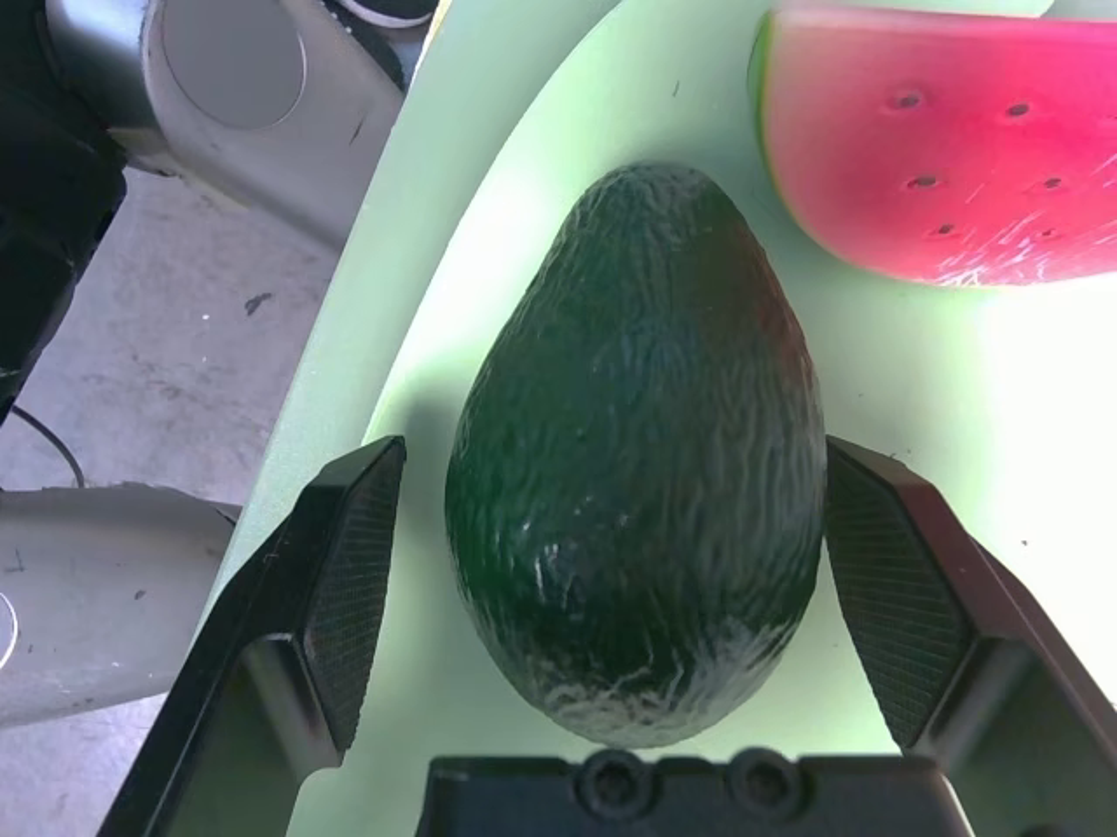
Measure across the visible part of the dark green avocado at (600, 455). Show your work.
Actual size ≈ 5.8 cm
Endpoints: (451, 455), (824, 455)
Size in the image = 824 − 451 = 373 px
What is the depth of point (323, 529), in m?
0.10
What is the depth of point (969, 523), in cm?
14.3
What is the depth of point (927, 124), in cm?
10.6
